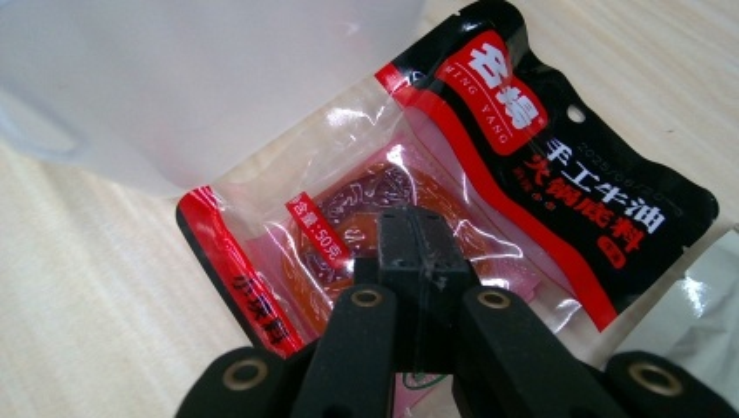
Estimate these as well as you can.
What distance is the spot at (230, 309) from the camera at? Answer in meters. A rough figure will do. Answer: 0.13 m, roughly.
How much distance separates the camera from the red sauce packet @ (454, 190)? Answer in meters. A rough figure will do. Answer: That's 0.13 m.
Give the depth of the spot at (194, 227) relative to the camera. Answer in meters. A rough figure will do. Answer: The camera is 0.13 m from the spot at (194, 227).
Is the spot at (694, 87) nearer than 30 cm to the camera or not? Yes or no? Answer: Yes
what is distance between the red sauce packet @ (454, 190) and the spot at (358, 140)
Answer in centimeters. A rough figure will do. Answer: Roughly 4 cm in a straight line.
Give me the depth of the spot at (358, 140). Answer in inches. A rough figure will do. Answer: About 6 in.
